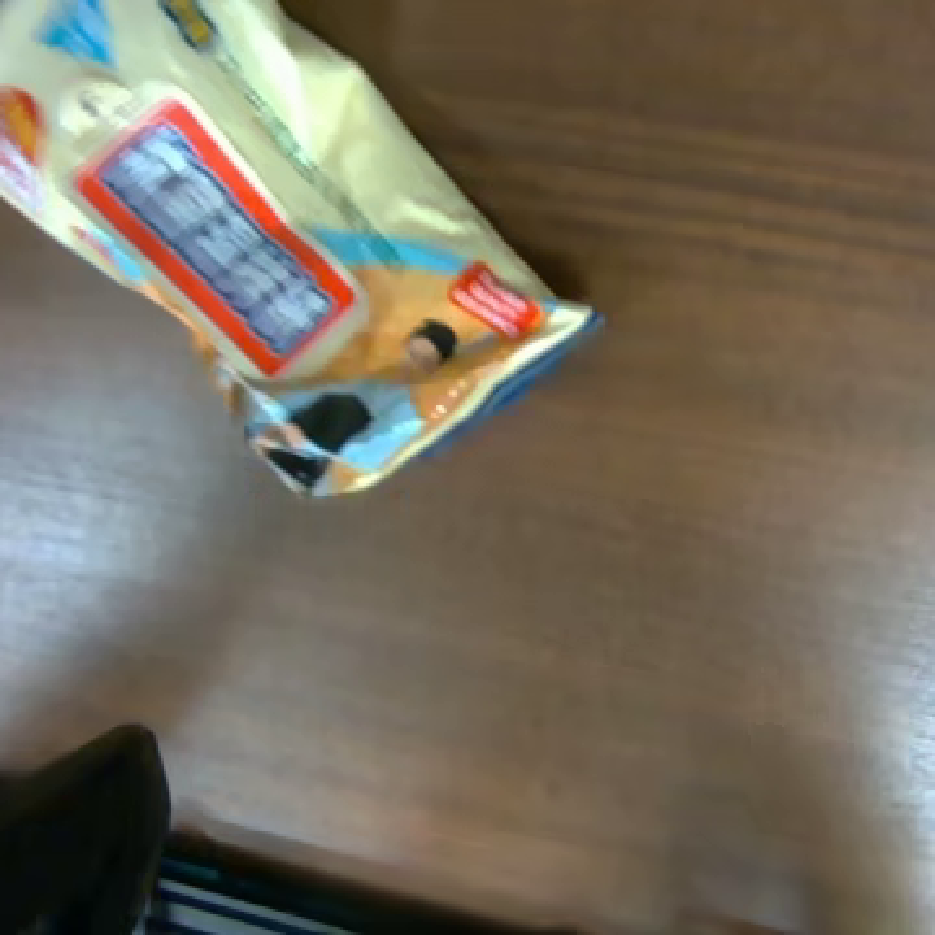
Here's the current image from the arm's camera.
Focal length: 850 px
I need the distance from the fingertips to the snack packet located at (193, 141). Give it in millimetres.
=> ~251 millimeters
